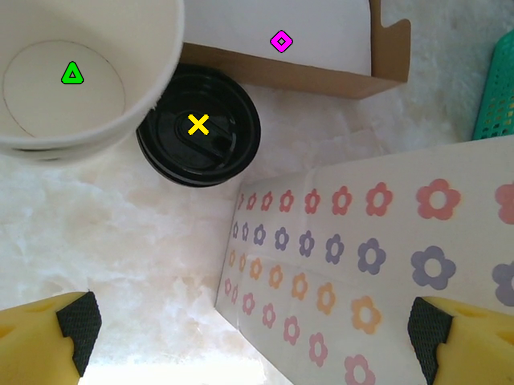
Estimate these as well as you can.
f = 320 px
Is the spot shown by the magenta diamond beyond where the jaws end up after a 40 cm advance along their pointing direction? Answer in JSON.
{"value": false}
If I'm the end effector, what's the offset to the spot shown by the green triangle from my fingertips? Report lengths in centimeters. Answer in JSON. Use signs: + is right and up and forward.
{"right_cm": -10.4, "up_cm": 5.7, "forward_cm": 12.1}
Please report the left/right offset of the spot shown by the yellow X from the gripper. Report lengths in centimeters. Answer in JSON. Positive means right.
{"right_cm": -4.2}
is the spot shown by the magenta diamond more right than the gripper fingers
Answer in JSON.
{"value": true}
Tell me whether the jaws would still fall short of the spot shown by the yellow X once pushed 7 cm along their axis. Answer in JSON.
{"value": true}
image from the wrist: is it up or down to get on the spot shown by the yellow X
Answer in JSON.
{"value": "up"}
